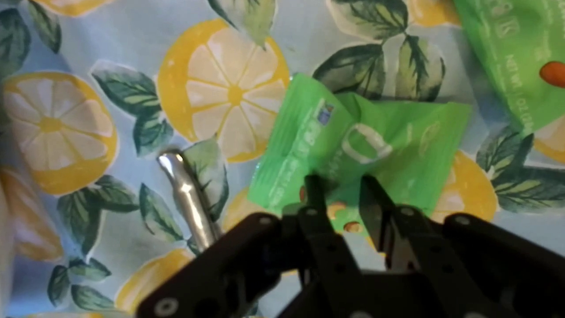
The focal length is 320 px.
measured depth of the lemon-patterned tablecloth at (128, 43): 17.8 cm
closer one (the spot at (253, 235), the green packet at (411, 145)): The spot at (253, 235)
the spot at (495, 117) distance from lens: 16.0 cm
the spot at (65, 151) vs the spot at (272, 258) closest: The spot at (272, 258)
